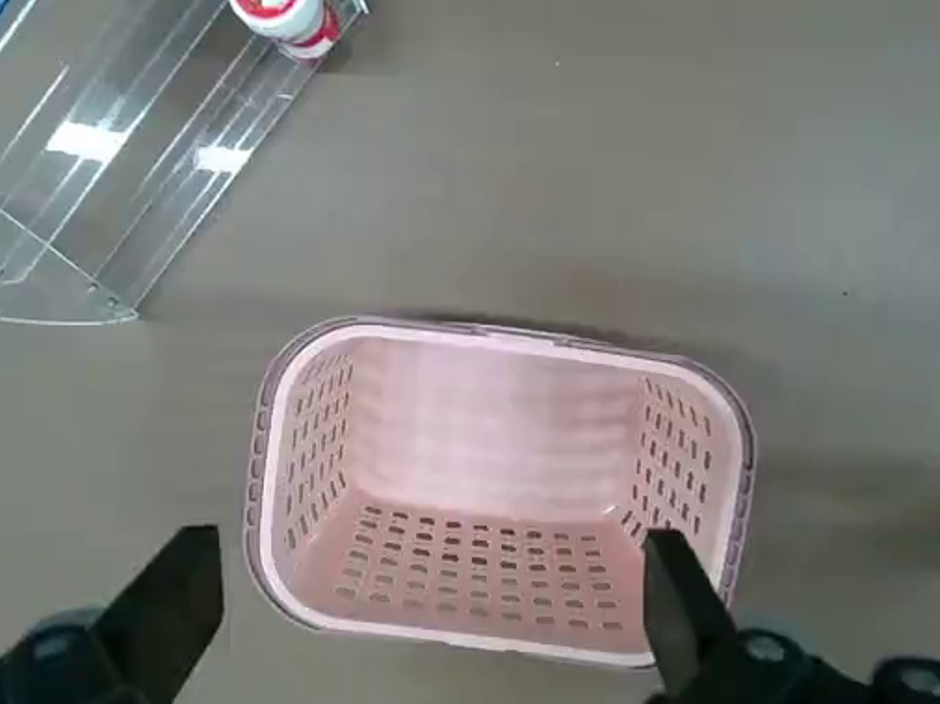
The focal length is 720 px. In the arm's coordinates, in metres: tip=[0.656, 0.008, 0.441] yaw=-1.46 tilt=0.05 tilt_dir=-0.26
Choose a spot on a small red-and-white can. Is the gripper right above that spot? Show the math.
Small red-and-white can: at (277, 0)
Going straight down, the gripper lands at: (464, 324)
Error right in the picture ≈ -0.115 m
Error up in the picture ≈ 0.220 m
Picture right, in the arm's axes = (cos(yaw), sin(yaw)) = (cos(-1.46), sin(-1.46)) = (0.111, -0.994)
Picture up, in the arm's axes = (-sin(yaw), cos(yaw)) = (0.994, 0.111)
Move = error right * picture right + error up * picture up = -0.115 * (0.111, -0.994) + 0.220 * (0.994, 0.111) = (0.206, 0.139) m
Target = tip + move = (0.656, 0.008) + (0.206, 0.139) = (0.862, 0.147) m
Distance to move = sqrt(0.206^2 + 0.139^2) = 0.249 m
Lined up (within 0.02 m)? 0.249 >= 0.02, so no
